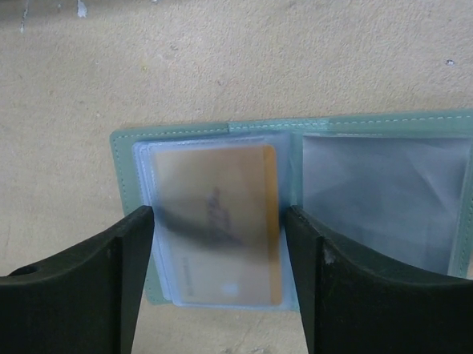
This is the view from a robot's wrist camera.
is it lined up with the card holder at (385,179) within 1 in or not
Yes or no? no
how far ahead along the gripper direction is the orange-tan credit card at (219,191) Something like 0.8 cm.
